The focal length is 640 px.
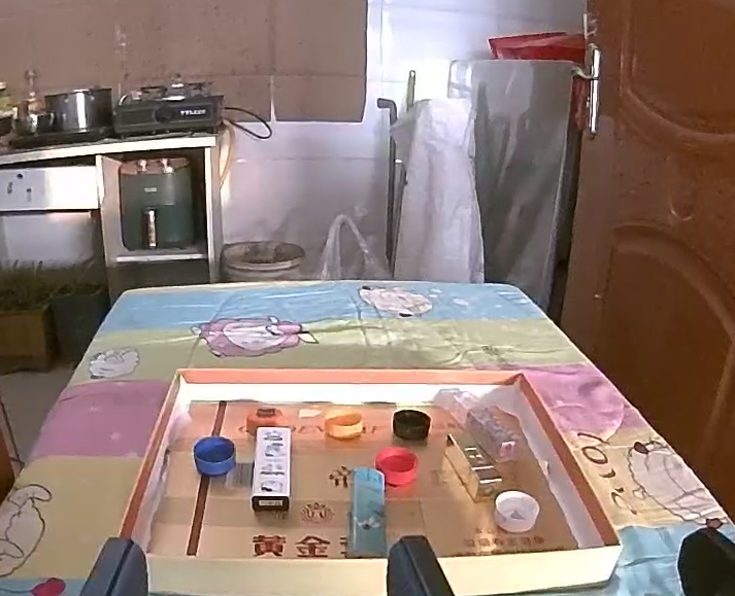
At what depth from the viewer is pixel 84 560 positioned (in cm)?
33.3

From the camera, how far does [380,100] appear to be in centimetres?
226.1

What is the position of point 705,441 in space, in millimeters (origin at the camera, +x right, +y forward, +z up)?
(500, 813, -187)

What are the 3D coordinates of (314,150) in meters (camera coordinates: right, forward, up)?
(-0.181, 2.274, 0.542)

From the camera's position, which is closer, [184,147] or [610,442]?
[610,442]

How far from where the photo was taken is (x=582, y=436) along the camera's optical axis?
51.1cm

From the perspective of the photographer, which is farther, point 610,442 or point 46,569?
point 610,442

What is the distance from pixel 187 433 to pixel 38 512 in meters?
0.14

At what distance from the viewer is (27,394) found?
68.23 inches

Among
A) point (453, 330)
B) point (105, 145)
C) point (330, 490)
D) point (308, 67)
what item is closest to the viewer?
point (330, 490)

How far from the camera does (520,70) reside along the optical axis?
1.72m

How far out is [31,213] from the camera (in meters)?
1.86

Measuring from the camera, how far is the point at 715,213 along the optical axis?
80.9 centimetres

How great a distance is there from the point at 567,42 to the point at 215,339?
1.46 meters

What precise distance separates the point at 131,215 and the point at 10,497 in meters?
1.61

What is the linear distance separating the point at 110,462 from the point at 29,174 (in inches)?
60.68

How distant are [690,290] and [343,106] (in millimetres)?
1626

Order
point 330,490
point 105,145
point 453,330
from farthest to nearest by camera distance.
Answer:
point 105,145 > point 453,330 > point 330,490

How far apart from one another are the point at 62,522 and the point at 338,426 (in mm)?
219

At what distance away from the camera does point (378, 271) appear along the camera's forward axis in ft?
5.36

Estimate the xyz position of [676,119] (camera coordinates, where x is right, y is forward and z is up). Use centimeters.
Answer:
(50.0, 90.4, 29.6)

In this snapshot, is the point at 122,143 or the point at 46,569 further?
the point at 122,143

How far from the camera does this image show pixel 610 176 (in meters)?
1.16
